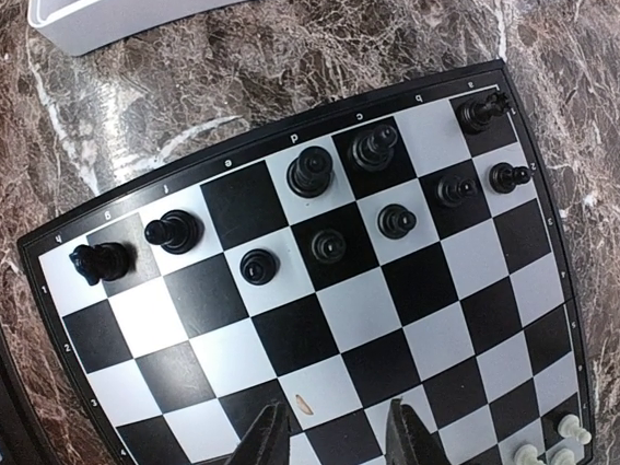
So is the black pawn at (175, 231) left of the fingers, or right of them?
Left.
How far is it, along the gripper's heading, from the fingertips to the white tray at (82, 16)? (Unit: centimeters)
Roughly 10.1 centimeters.
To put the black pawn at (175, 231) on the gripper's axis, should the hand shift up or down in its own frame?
Up.
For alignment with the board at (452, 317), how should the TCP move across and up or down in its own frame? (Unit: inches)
Right by 2.2 inches, then down by 1.0 inches.
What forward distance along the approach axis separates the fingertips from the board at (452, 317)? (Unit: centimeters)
Roughly 7.8 centimeters.
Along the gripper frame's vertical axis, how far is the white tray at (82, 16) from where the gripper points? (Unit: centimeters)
Up by 12.4 centimeters.
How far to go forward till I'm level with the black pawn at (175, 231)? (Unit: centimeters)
Roughly 6.5 centimeters.
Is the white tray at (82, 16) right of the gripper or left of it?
Left.
